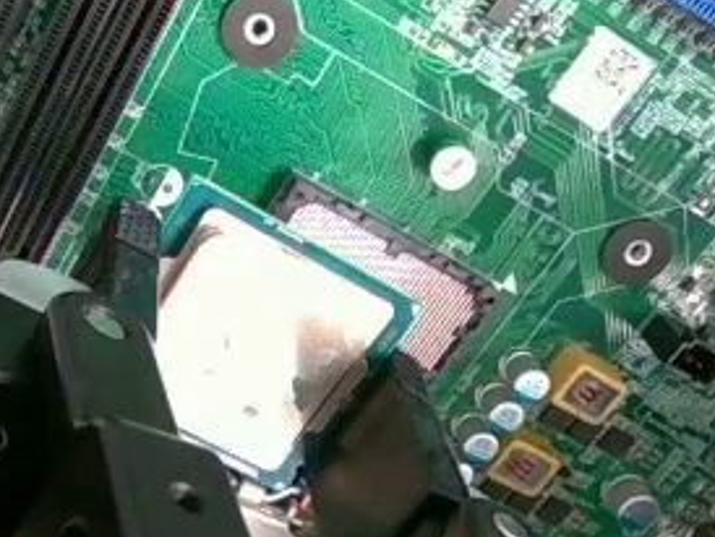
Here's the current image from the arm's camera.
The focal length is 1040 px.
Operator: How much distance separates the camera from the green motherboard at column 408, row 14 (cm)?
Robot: 16.6
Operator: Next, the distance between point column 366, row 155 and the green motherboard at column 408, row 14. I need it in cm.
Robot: 2.3
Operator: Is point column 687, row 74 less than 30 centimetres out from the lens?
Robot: yes
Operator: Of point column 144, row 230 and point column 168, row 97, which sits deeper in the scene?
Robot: point column 168, row 97
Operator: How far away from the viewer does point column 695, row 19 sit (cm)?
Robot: 17.2
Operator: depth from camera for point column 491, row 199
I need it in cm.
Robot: 18.0
